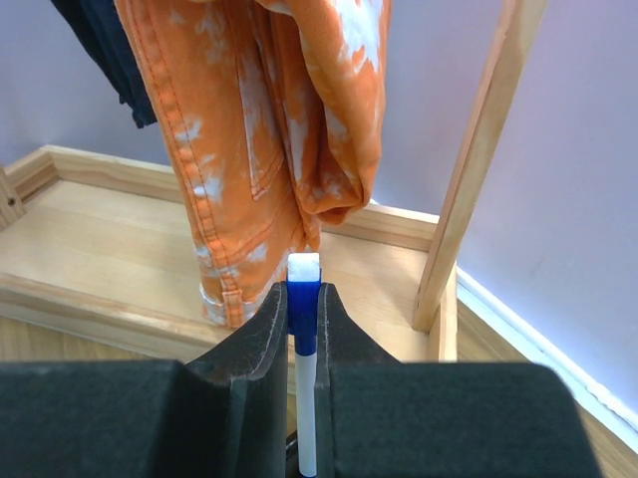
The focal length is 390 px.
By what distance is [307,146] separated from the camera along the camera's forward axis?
0.27 m

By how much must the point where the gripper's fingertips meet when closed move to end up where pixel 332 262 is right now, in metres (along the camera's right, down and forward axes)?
(0.019, 0.005, 0.309)

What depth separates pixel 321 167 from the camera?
0.29 meters

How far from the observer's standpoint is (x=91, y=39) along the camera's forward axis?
27.2 cm

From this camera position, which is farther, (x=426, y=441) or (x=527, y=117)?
(x=527, y=117)

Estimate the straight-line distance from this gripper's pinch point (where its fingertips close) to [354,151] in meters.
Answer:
0.12

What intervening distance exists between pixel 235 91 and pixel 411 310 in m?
0.29

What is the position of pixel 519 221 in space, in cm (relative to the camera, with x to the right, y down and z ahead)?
(20.2, -2.0, 39.6)

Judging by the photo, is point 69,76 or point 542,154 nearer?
point 542,154

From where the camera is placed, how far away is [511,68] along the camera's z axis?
0.23 meters

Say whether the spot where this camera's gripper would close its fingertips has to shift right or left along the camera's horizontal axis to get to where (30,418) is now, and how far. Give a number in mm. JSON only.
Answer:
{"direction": "left", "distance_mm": 18}

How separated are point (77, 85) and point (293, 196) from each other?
420 millimetres

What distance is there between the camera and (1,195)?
1.568ft

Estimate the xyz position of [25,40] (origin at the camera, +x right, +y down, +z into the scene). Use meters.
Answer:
(-0.363, -0.246, 0.475)

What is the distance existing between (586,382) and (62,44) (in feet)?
2.35

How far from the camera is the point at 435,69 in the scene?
422 mm

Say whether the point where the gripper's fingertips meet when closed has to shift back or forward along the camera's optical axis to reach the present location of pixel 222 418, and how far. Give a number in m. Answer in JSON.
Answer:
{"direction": "back", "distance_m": 0.099}

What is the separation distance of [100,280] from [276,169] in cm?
28.1

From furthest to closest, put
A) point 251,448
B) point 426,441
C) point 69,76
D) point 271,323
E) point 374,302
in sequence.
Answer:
point 69,76
point 374,302
point 271,323
point 251,448
point 426,441

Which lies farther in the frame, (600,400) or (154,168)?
(154,168)

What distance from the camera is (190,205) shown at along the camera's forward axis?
0.22 m

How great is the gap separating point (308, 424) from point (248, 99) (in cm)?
17.0

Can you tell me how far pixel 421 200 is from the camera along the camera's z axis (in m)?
0.51

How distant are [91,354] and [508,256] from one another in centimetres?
43.1

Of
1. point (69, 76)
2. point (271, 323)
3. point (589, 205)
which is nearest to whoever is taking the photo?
point (271, 323)

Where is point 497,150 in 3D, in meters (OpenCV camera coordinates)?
(0.177, -0.091, 0.392)

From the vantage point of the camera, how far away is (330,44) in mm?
144
